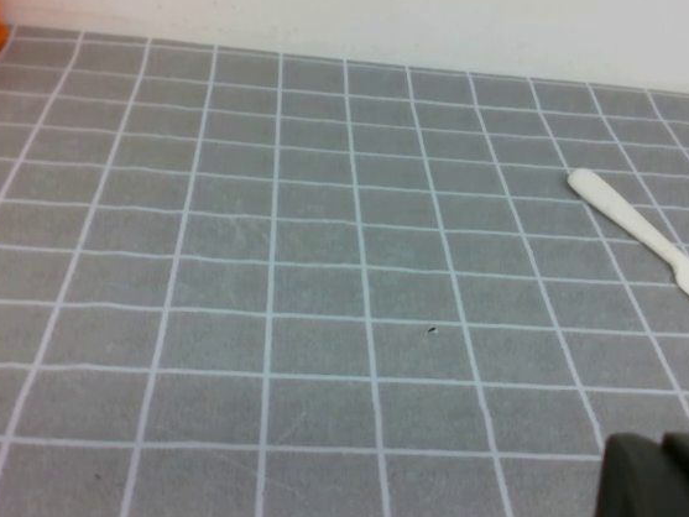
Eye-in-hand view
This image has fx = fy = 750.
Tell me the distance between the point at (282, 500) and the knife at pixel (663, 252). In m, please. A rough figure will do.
0.28
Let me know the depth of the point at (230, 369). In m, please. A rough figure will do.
0.34
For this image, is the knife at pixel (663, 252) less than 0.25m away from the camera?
No.
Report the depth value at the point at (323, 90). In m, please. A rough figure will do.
0.55
